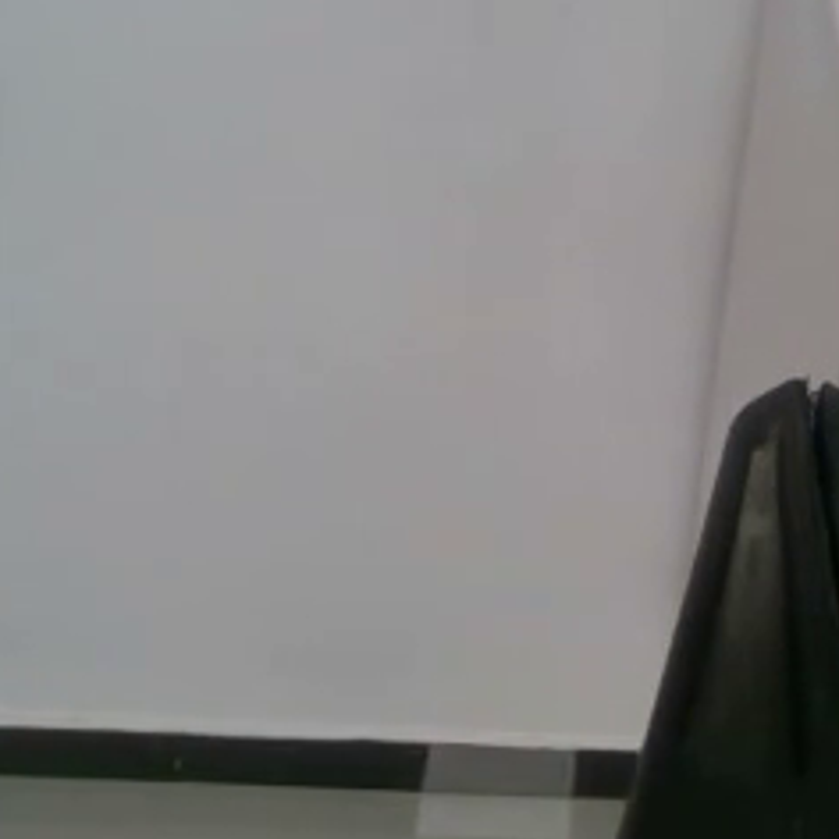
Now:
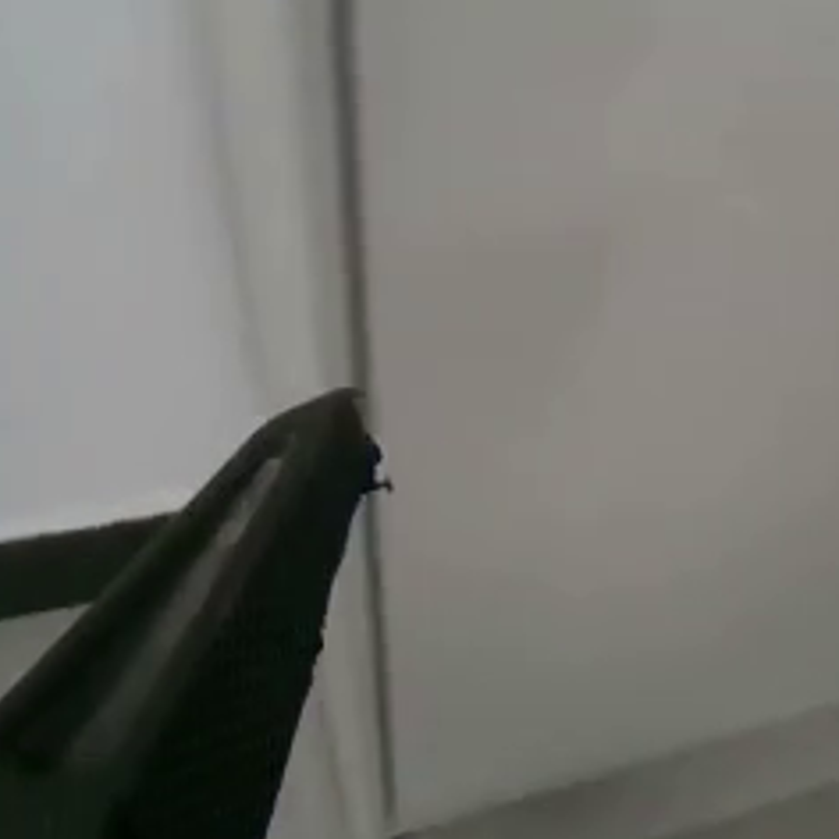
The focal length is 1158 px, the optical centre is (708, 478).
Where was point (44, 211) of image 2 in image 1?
[544, 569]
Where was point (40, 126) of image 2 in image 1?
[559, 524]
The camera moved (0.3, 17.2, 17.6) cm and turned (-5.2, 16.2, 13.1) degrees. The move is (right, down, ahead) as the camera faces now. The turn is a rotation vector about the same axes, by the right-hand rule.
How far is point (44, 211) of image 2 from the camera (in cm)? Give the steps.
Same point in image 1: (544, 569)
Lens distortion: small
Corrected for the turn = (544, 569) rotated by (5.2, -16.2, -13.1) degrees = (206, 544)
Disparity in y = 544 − 211 = 333 px
Pixels from centre = 544 − 478 = 66 px
Depth = (focal length × move down − pixels from centre × move ahead) / disparity = (1158 × 17.2 − 66 × 17.6) / 333 = (19917.6 − 1161.6) / 333 = 18756 / 333 = 56.3 cm
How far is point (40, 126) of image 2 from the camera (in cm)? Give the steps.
Same point in image 1: (559, 524)
Lens distortion: small
Corrected for the turn = (559, 524) rotated by (5.2, -16.2, -13.1) degrees = (210, 493)
Disparity in y = 493 − 126 = 367 px
Pixels from centre = 493 − 478 = 15 px
Depth = (focal length × move down − pixels from centre × move ahead) / disparity = (1158 × 17.2 − 15 × 17.6) / 367 = (19917.6 − 264) / 367 = 19653.6 / 367 = 53.6 cm
